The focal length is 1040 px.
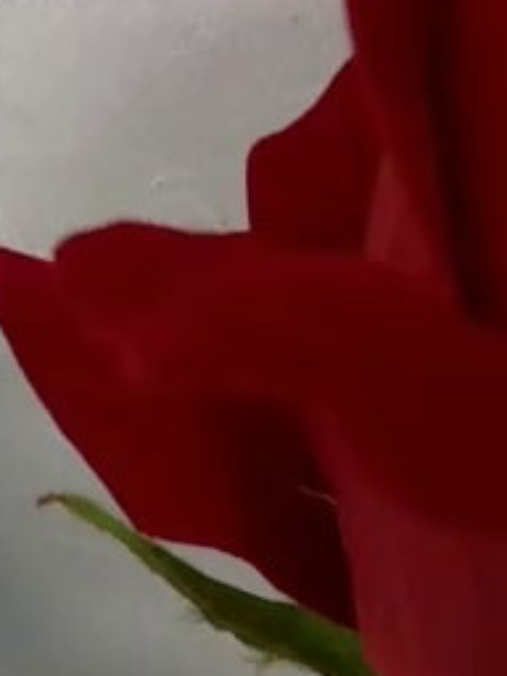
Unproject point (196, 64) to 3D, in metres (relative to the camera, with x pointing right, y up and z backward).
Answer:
(-0.005, 0.023, -0.095)

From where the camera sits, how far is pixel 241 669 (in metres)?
0.106

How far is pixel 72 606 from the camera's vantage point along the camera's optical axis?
4.22 inches

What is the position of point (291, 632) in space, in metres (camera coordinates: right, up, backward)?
(0.004, -0.029, -0.103)

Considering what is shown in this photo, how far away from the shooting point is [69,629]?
10.8 centimetres

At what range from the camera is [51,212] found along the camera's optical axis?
0.100m

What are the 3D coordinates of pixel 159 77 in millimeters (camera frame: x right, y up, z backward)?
(-9, 23, -96)

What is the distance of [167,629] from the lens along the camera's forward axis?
106 mm

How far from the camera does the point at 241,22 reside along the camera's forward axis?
94 mm

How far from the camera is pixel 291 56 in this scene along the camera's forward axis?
0.094m

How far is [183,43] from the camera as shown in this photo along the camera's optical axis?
9.5 cm

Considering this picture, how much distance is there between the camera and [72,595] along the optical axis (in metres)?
0.107
